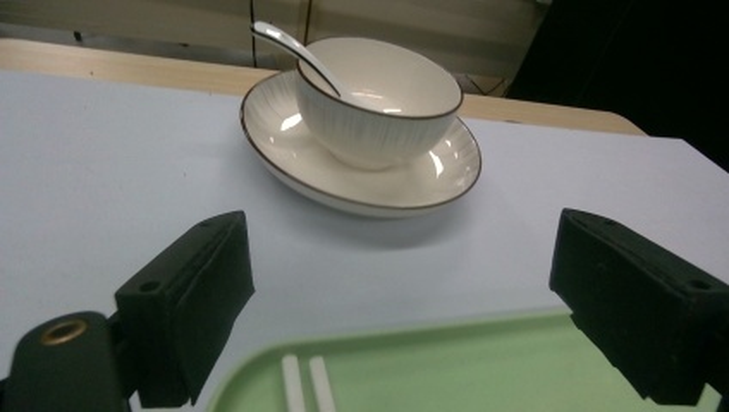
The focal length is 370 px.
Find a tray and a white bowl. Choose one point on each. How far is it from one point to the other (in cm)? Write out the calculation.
Tray: pixel (508, 364), depth ≈ 19.6 cm
White bowl: pixel (380, 131), depth ≈ 21.9 cm
Difference across the image ≈ 14.4 cm
Depth difference = 21.9 - 19.6 = 2.3 cm
Total distance = √(difference across the image² + depth difference²) = √(14.4² + 2.3²) = 14.6 cm
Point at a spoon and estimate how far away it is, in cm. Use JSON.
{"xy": [263, 30], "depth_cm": 22.6}
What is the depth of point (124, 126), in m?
0.263
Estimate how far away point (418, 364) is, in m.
0.184
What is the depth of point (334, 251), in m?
0.229
